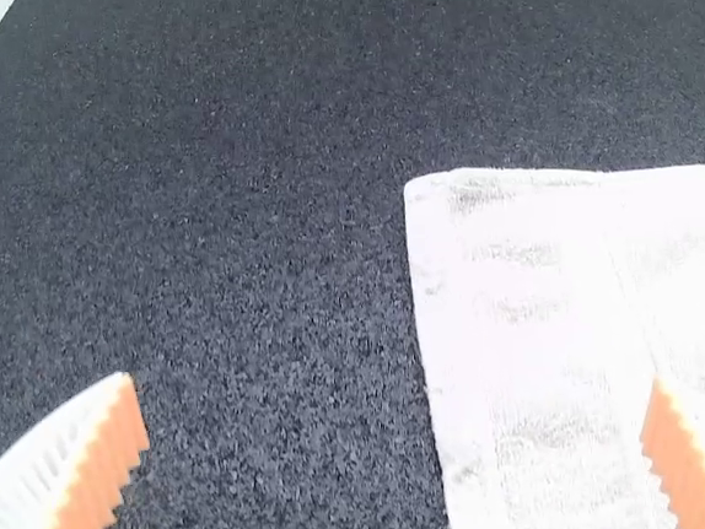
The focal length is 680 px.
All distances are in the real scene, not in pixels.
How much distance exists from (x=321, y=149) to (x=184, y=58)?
0.121 meters

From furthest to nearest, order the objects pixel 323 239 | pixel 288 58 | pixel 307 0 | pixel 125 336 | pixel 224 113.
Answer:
pixel 307 0 > pixel 288 58 > pixel 224 113 > pixel 323 239 > pixel 125 336

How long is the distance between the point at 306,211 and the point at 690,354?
0.164 m

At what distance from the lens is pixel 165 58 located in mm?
363

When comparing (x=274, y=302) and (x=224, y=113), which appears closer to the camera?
(x=274, y=302)

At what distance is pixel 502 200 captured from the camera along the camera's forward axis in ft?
0.881

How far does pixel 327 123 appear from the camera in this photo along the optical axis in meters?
0.313

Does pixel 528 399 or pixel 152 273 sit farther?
pixel 152 273

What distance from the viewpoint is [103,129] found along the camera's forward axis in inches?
12.82

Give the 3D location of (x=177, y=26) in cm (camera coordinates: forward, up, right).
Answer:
(38.5, 14.9, -11.2)

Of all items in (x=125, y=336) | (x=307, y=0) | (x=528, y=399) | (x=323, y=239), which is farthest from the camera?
(x=307, y=0)

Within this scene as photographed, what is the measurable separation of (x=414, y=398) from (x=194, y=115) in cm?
18.6

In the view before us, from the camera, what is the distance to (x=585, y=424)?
0.213 metres

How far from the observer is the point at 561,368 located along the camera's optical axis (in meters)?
0.226

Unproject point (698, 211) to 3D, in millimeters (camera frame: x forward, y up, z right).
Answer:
(268, 25, 153)

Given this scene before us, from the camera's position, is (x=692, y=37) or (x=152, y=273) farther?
(x=692, y=37)

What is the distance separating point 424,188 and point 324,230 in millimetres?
43

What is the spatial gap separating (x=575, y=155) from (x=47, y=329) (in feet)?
0.801

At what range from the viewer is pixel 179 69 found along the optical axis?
13.89 inches

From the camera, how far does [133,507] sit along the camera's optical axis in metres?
0.203

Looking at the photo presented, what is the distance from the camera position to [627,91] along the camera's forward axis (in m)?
0.322

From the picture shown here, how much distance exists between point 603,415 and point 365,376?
84 millimetres

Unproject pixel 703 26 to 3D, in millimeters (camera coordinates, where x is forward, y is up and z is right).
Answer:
(370, 163, 230)
